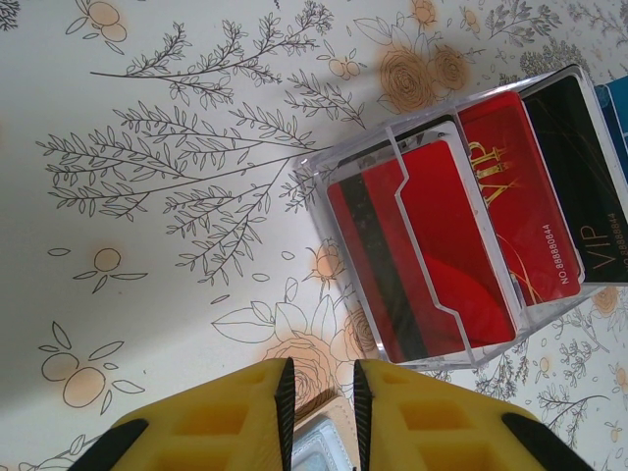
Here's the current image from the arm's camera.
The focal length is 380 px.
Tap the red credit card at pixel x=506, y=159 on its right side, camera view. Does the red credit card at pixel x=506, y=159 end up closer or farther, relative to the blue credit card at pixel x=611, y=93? farther
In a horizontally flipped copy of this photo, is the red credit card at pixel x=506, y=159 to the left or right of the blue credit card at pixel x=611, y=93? right
